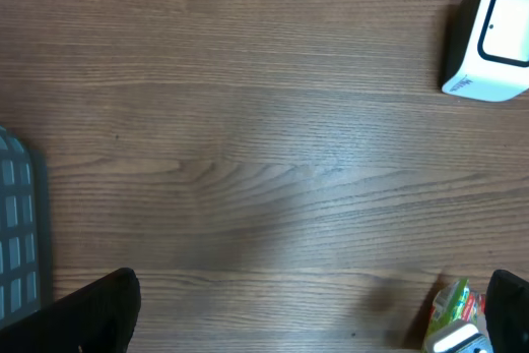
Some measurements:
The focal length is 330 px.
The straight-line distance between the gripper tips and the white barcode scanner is 0.37 m.
